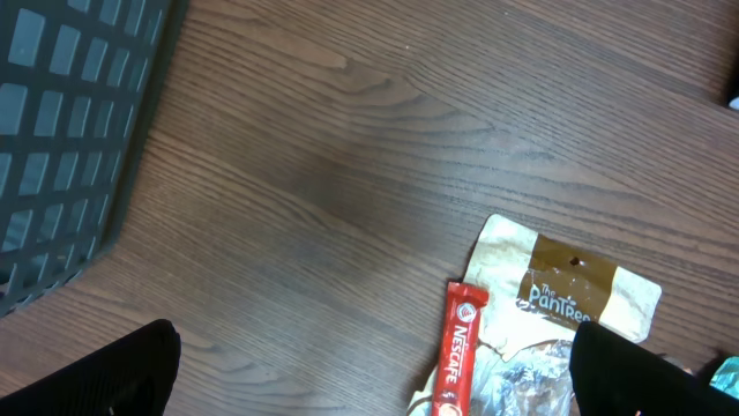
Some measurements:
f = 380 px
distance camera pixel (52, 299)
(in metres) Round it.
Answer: 0.35 m
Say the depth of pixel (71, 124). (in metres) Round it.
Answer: 0.23 m
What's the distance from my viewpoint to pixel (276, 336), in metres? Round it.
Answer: 0.34 m
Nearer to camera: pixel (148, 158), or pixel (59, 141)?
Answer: pixel (59, 141)
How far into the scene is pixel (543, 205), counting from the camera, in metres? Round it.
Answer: 0.31 m
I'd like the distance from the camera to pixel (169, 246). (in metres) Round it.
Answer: 0.34 m
